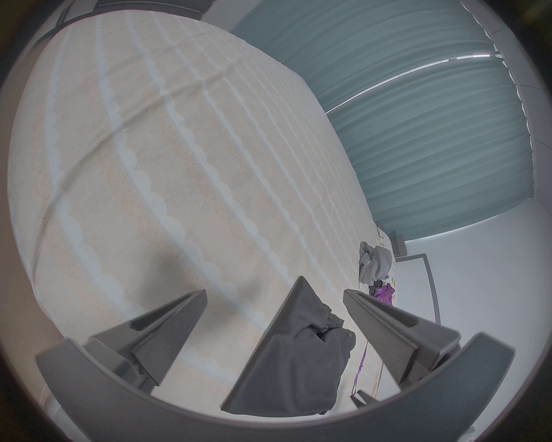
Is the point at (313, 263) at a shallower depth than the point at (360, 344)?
yep
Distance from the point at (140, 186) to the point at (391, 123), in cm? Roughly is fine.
169 cm
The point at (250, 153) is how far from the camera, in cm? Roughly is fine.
23 cm
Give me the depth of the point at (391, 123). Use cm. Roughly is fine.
98 cm
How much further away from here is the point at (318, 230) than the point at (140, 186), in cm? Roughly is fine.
23 cm
